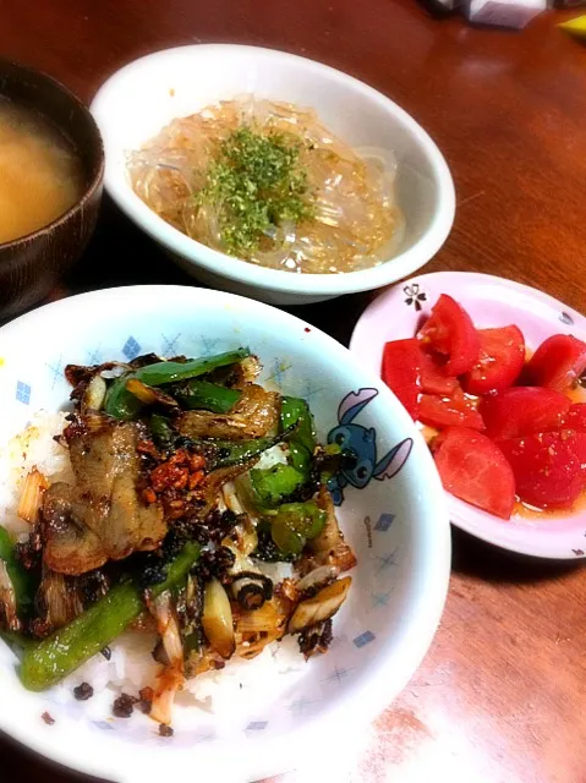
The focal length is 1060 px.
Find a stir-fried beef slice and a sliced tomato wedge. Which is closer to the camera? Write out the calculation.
Stir-fried beef slice: pixel (100, 504), depth ≈ 31.4 cm
Sliced tomato wedge: pixel (475, 470), depth ≈ 38.8 cm
Comparison: 31.4 < 38.8
Closer: stir-fried beef slice
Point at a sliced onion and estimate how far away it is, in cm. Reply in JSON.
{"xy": [218, 619], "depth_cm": 31.6}
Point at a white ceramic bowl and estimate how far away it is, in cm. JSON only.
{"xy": [290, 83], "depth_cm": 48.9}
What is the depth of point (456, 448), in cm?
39.6
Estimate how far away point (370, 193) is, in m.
0.47
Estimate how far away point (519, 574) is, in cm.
38.4
